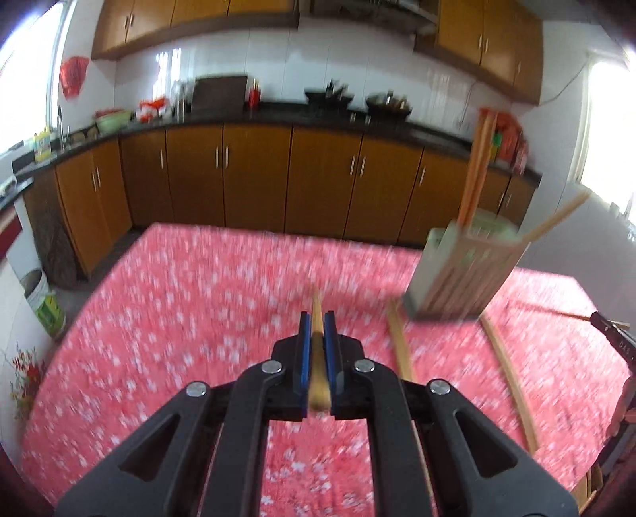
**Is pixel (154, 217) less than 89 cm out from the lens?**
Nope

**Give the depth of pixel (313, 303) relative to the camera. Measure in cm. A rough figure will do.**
About 30 cm

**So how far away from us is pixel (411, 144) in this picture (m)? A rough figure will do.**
About 1.19 m

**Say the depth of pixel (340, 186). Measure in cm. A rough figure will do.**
About 134 cm

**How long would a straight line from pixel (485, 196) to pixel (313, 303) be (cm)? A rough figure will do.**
About 166 cm

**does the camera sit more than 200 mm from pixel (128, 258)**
Yep

